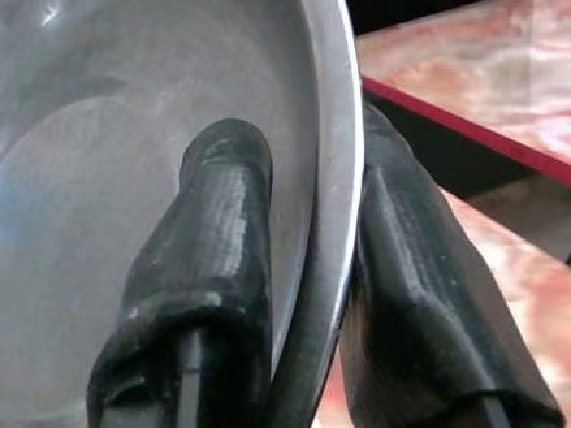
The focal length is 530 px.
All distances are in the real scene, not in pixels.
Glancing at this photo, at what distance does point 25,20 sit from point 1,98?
0.086 ft

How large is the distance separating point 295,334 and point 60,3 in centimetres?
14.0

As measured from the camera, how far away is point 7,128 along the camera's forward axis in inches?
6.75

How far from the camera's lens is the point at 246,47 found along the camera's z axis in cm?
11.5

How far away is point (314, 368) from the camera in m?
0.07

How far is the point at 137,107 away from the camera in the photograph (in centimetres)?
14.0

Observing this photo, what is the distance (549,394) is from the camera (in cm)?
8.0

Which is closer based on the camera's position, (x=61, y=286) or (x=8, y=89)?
(x=61, y=286)

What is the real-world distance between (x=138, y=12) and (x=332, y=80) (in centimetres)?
8.8

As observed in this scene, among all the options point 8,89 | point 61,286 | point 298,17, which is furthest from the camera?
point 8,89

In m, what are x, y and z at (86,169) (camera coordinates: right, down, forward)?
(-0.054, -0.012, 0.142)

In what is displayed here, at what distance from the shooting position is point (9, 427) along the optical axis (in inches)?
5.20

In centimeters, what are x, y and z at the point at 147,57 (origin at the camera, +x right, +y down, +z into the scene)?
(-3.6, -4.1, 13.8)

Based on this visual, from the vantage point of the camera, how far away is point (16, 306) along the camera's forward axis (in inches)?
5.72

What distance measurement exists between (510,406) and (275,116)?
0.06 m

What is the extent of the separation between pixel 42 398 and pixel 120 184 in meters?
0.06

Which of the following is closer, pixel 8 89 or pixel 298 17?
pixel 298 17

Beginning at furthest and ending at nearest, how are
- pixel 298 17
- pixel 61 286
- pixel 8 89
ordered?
pixel 8 89
pixel 61 286
pixel 298 17

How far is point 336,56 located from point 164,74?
6.9 centimetres

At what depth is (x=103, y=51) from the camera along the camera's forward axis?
0.15m

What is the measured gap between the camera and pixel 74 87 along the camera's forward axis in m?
0.16

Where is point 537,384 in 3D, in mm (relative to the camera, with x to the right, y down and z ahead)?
(38, 25, 79)
